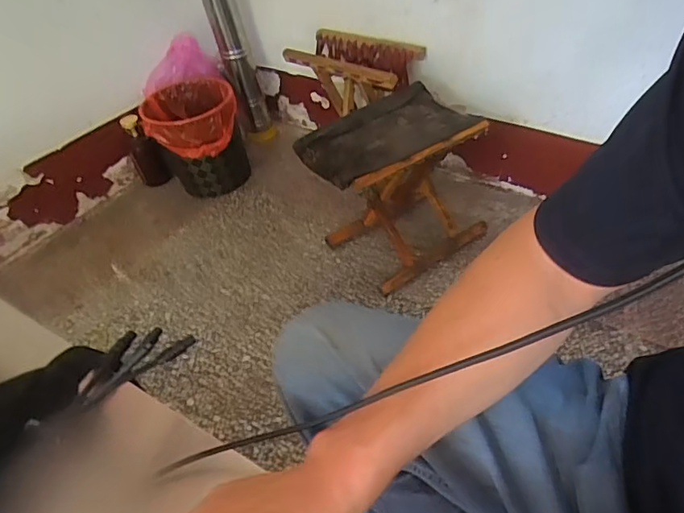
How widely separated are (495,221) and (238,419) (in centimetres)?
73.1

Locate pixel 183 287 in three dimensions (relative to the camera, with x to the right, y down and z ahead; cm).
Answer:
(-36.7, 7.1, 124.7)

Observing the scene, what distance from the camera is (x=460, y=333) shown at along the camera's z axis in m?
0.354

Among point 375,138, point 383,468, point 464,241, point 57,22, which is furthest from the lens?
point 57,22

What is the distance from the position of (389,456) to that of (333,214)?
1024 millimetres

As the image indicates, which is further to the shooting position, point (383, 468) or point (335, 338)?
point (335, 338)

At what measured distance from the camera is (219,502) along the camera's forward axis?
1.124 ft

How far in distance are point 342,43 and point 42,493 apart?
45.61 inches

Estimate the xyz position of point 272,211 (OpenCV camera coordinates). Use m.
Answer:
(-0.181, -0.121, 1.394)

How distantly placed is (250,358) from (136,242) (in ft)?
1.778

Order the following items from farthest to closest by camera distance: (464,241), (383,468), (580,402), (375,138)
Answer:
(464,241) > (375,138) > (580,402) > (383,468)

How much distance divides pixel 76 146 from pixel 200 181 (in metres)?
0.328

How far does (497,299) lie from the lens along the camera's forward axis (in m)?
0.351

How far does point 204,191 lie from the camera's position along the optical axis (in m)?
1.470

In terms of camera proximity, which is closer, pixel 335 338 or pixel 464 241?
pixel 335 338

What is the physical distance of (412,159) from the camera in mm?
934

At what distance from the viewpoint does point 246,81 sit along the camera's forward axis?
5.085 feet

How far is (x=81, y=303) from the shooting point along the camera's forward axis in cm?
125.4

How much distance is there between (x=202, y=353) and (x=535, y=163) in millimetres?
855

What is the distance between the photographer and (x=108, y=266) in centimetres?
133.2

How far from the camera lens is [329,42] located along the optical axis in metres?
1.338

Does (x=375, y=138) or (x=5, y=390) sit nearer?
(x=5, y=390)

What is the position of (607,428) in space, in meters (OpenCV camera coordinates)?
(0.216, 0.141, 0.404)
